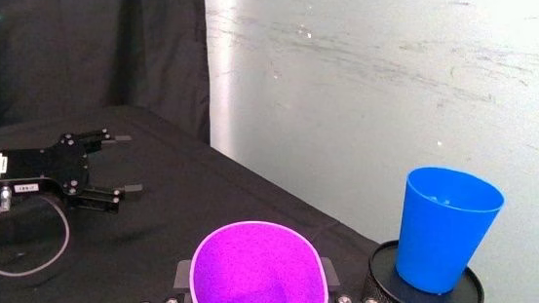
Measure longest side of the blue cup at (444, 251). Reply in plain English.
About 9.5 centimeters, I think.
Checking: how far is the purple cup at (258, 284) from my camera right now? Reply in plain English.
17.0 centimeters.
